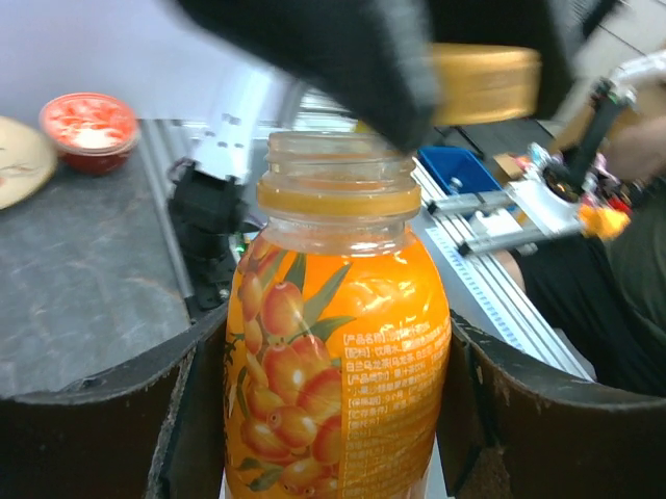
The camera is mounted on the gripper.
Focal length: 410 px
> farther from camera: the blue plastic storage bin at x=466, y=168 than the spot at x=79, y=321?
yes
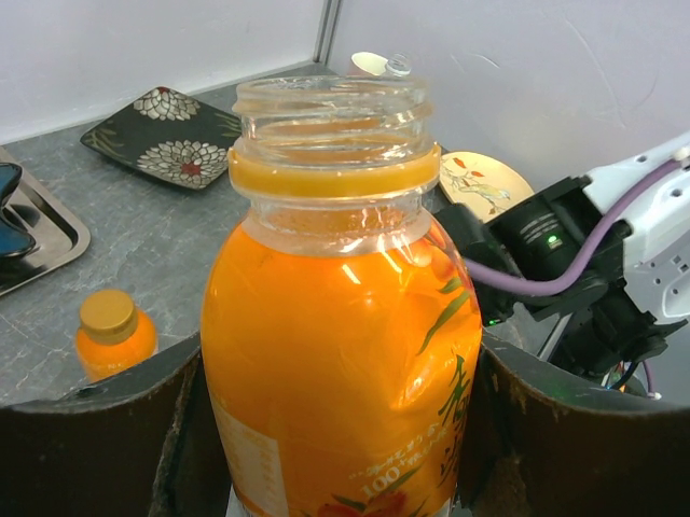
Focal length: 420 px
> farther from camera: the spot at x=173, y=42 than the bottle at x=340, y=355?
yes
